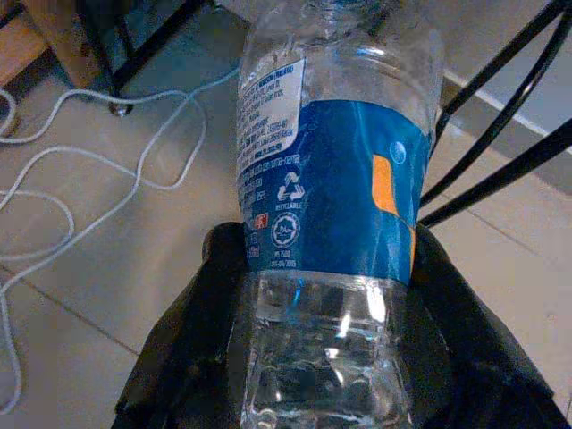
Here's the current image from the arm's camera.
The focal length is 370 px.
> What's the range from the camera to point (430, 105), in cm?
About 8.2 cm
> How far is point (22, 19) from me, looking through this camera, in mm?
About 543 mm
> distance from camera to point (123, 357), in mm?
About 558 mm
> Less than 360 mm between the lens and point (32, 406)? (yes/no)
No
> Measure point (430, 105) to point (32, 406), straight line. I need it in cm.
About 66.7 cm
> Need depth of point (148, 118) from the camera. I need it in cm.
About 67.5 cm
